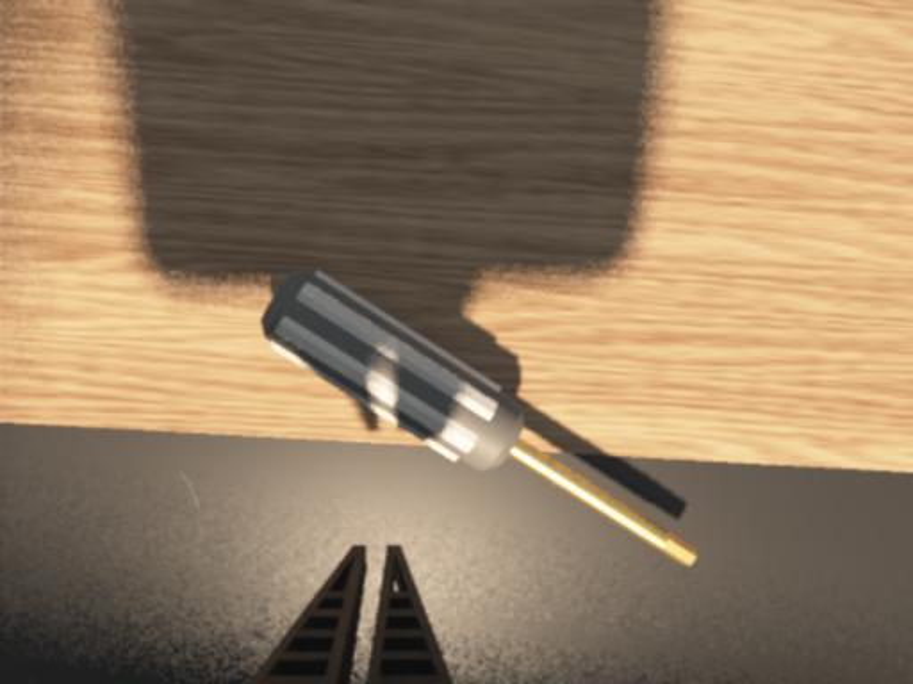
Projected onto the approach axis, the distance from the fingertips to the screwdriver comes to 1.8 centimetres.
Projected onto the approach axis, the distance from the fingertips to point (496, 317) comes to 4.3 centimetres.
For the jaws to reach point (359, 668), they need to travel 0.9 centimetres to the left, 5.5 centimetres down and 2.7 centimetres forward.
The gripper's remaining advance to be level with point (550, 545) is 3.5 centimetres.
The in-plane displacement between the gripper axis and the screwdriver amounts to 1.1 centimetres to the right and 3.5 centimetres up.
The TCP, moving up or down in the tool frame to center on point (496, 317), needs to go 4.8 centimetres up.
